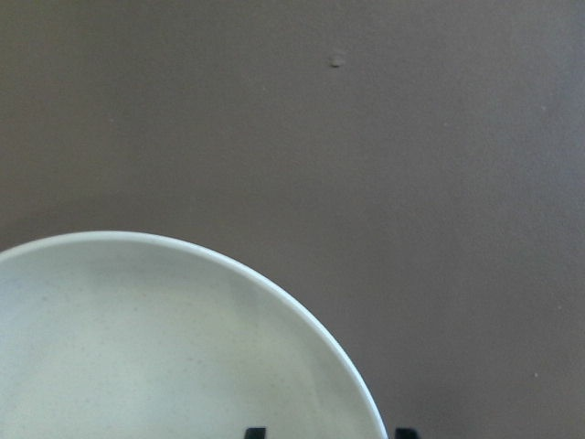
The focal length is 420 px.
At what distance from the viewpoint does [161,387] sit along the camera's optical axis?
6.54 inches

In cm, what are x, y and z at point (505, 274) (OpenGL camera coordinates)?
(8.2, -2.2, -16.4)

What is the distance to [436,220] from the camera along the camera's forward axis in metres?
0.16

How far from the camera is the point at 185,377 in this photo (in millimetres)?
165

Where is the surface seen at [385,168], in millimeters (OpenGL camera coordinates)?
(35, 19, -163)

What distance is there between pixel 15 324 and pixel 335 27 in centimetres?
16.5

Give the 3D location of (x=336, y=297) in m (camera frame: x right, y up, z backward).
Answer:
(0.017, -0.032, -0.168)

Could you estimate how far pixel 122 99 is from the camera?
16.6 cm

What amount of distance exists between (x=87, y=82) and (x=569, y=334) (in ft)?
0.70

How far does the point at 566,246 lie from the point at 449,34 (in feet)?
0.30

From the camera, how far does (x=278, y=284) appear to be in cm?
16.9

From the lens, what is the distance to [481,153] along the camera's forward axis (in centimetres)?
16.1

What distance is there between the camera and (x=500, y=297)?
165 mm

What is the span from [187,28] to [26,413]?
0.17 meters

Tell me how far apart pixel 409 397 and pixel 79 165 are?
16.2 centimetres

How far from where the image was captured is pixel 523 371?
6.56 inches

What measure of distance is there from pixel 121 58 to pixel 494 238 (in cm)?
16.1

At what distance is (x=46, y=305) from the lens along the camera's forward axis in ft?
0.52
